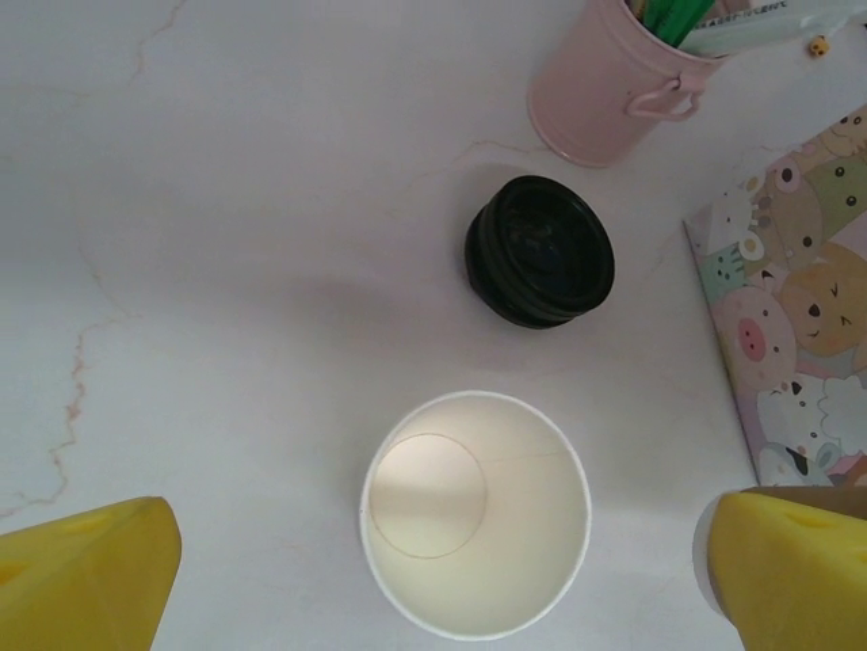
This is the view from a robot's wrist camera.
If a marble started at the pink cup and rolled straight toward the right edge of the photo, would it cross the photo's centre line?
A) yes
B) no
B
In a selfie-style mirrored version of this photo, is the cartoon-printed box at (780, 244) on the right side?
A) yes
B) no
B
